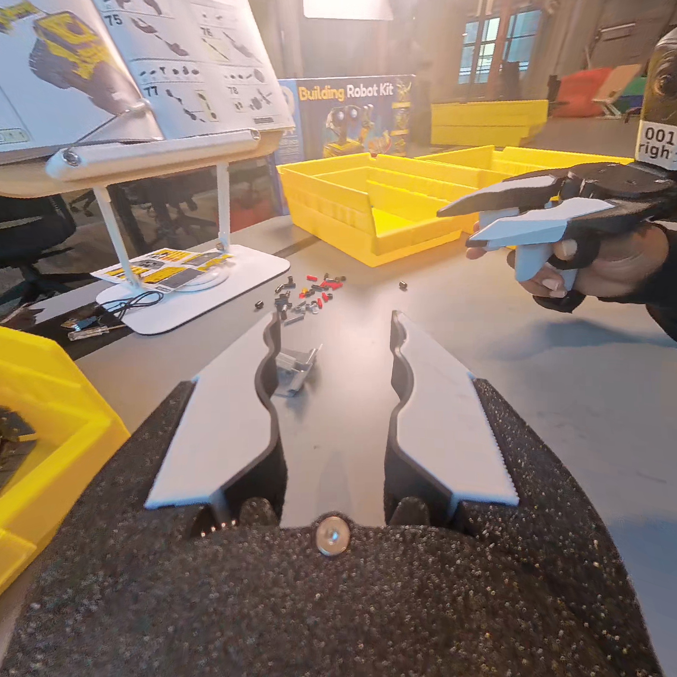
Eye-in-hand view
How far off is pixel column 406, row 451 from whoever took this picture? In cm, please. 7.1 centimetres
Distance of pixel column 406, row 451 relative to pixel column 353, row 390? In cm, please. 18.8 centimetres
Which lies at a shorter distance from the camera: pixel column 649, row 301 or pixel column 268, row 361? pixel column 268, row 361
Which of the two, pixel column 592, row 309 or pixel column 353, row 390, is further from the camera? pixel column 592, row 309
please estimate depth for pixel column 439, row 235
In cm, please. 45.1 centimetres
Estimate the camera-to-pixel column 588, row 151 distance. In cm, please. 77.3 centimetres
